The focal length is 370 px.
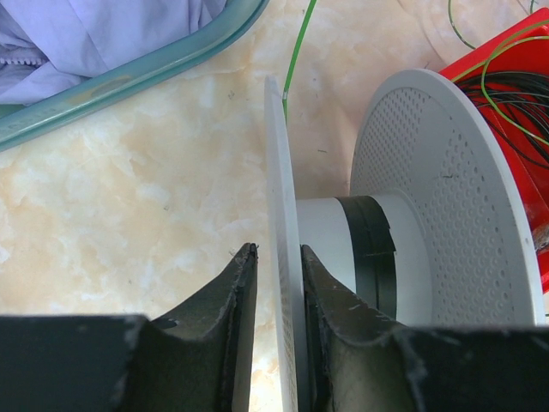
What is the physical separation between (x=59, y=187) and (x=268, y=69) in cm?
18.6

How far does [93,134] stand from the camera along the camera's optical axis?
28.4 centimetres

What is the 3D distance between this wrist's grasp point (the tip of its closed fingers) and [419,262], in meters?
0.074

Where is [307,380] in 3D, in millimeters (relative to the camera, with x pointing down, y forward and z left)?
(46, 98, -9)

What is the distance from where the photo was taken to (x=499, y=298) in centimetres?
13.2

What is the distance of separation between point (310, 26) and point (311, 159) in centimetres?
10.5

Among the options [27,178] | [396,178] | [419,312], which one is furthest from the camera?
[27,178]

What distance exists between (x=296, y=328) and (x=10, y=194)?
27.8 cm

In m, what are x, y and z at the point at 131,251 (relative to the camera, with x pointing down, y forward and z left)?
(0.036, 0.287, 0.111)

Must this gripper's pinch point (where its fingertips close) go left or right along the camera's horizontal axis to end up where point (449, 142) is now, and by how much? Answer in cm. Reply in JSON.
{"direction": "right", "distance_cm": 7.2}

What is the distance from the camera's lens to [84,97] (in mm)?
203

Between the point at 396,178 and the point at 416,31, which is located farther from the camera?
the point at 416,31

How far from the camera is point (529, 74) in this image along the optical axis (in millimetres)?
224

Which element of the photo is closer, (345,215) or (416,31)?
(345,215)

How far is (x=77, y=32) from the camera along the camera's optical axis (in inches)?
9.19

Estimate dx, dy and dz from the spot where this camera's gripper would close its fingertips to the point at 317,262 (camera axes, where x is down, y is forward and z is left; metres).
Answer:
(-0.001, -0.026, -0.014)

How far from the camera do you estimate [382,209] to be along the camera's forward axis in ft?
0.632

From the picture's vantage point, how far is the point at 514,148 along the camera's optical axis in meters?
0.281

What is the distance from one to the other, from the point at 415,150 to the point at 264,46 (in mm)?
166

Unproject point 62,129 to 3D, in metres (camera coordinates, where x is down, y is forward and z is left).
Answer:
(-0.059, 0.283, 0.163)

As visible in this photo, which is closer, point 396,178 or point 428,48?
point 396,178

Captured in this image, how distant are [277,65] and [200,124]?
0.076m

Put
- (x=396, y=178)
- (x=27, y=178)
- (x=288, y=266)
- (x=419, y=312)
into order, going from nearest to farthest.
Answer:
(x=288, y=266)
(x=419, y=312)
(x=396, y=178)
(x=27, y=178)

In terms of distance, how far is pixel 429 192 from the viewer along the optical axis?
171 mm

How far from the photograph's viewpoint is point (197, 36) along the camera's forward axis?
0.671 ft

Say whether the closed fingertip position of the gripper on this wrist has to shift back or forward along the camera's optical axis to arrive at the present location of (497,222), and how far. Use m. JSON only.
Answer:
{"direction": "back", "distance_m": 0.018}

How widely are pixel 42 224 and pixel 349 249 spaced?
23.9 cm
